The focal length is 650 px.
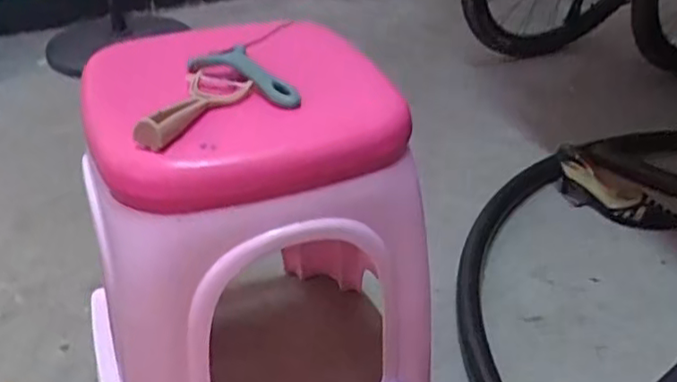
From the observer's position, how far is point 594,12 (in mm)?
1569

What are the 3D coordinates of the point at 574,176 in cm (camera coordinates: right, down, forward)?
(42.5, -2.7, 117.5)

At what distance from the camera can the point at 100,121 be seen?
577 millimetres

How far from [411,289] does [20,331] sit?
1.953 feet

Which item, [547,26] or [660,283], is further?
[547,26]

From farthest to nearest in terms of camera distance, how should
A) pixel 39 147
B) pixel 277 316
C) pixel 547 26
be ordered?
pixel 547 26
pixel 39 147
pixel 277 316

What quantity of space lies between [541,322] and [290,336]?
37.7 centimetres

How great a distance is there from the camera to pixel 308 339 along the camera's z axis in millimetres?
950

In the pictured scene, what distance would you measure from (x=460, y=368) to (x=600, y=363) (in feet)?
0.680

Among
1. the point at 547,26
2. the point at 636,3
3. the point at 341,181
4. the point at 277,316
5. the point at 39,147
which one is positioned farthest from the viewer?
the point at 547,26

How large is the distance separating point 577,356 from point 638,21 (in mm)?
851

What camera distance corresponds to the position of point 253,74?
62.9cm

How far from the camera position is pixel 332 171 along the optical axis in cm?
58.2

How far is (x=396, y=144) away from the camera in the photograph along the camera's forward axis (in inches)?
23.76

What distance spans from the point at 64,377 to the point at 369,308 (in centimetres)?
44.8

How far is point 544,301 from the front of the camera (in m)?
1.010

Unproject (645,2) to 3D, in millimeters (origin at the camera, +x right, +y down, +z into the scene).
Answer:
(667, -410, 1419)

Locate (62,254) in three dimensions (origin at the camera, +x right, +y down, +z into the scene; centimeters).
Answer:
(-43.7, 10.0, 103.2)

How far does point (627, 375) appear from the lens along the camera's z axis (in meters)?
0.899

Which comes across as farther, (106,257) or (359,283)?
(359,283)

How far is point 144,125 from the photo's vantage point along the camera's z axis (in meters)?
0.521

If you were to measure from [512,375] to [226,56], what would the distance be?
0.576m
